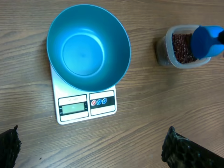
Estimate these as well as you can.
Q1. Work out how far the bowl at (83, 51) is from the camera's viewpoint.
A1. Roughly 345 millimeters from the viewpoint.

Q2. Where's the bowl at (83, 51) relative to the claw, left or right?
A2. Left.

